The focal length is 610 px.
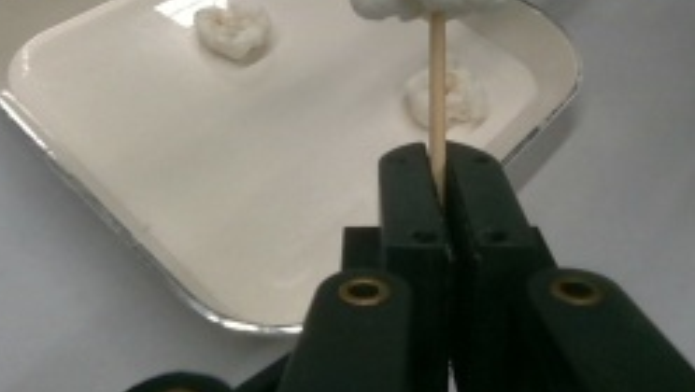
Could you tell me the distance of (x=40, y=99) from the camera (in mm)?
184

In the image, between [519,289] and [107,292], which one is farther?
[107,292]

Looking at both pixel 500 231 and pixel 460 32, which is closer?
pixel 500 231

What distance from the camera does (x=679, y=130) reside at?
205 millimetres

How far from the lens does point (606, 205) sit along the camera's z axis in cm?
18.4

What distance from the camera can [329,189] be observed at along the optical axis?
0.577 ft

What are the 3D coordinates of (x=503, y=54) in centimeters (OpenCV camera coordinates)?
(5.6, -5.1, 21.5)

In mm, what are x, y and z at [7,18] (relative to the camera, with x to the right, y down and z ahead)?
(-105, -55, 187)

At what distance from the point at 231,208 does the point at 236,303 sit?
2.8 centimetres

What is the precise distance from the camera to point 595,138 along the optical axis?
19.9 centimetres

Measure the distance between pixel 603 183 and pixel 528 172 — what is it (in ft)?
0.081

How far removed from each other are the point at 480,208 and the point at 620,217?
11.9 centimetres

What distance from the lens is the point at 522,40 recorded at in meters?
0.210

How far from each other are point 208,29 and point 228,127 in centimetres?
3.6

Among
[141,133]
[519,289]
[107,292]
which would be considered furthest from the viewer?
[141,133]

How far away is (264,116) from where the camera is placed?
7.42 inches

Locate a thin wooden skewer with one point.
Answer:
[435, 21]

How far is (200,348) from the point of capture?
149 millimetres
